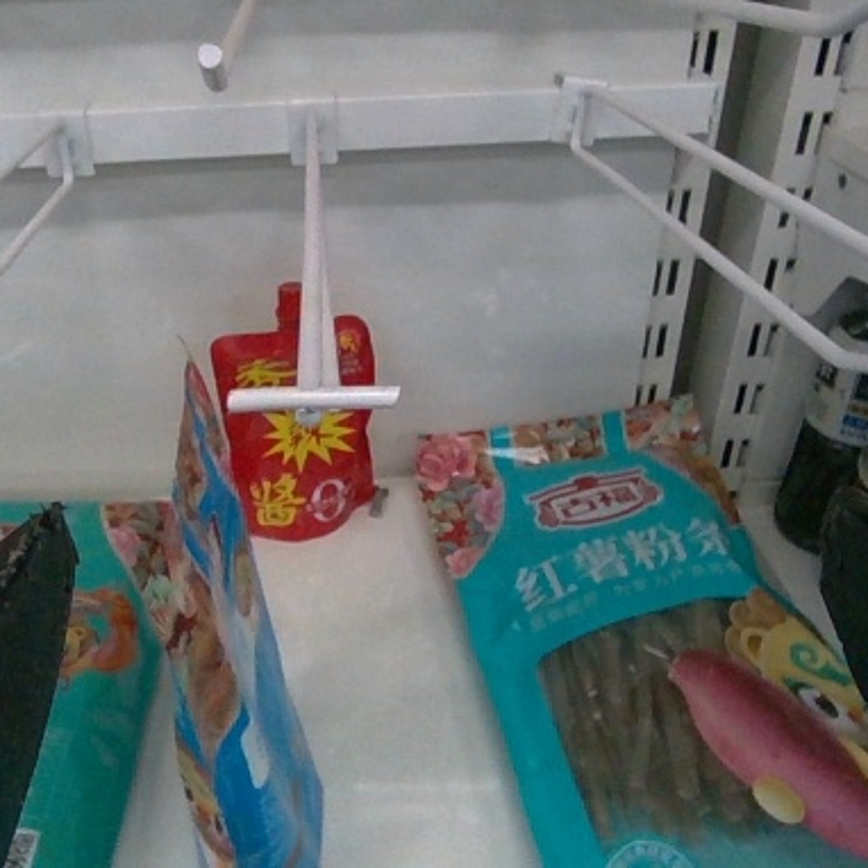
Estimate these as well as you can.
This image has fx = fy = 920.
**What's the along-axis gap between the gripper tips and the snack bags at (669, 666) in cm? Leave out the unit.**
22.8

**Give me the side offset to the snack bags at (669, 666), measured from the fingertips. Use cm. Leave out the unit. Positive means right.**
+14.5

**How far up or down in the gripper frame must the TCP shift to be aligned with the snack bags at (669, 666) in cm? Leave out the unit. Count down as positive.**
+29.0

